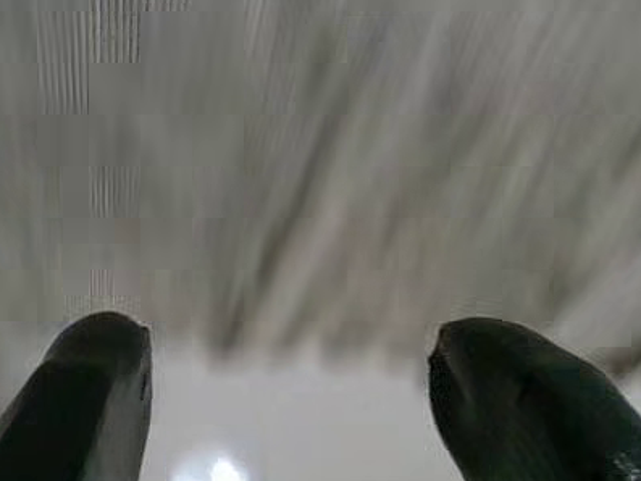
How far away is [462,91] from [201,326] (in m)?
0.131

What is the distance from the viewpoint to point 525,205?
196mm

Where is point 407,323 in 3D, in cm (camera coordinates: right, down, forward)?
(3.3, 3.2, 25.4)

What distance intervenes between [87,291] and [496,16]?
0.146 metres

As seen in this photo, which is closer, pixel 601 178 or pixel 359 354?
pixel 601 178

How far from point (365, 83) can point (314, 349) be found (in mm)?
140

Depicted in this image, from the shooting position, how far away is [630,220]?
0.677 ft

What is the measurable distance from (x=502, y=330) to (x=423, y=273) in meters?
0.132

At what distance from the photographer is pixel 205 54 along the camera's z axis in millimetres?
138

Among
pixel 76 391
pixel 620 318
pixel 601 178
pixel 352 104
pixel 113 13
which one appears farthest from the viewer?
pixel 620 318

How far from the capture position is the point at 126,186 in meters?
0.169

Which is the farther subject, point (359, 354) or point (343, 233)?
point (359, 354)

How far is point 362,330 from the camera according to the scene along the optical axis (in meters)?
0.254

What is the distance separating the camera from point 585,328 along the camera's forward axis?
267 millimetres

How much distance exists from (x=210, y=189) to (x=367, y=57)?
2.18 inches

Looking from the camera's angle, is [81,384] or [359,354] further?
[359,354]

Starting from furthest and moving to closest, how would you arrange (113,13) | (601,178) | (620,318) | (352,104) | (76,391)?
(620,318), (601,178), (352,104), (113,13), (76,391)

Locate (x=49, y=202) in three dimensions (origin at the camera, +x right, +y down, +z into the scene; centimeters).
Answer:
(-7.3, -1.0, 17.1)

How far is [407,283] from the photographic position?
228mm

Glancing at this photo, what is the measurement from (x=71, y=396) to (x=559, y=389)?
0.053 meters

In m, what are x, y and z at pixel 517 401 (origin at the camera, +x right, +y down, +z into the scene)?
(0.022, 0.019, 0.077)

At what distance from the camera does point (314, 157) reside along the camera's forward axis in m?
0.167

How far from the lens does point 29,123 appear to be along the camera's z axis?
0.147 metres
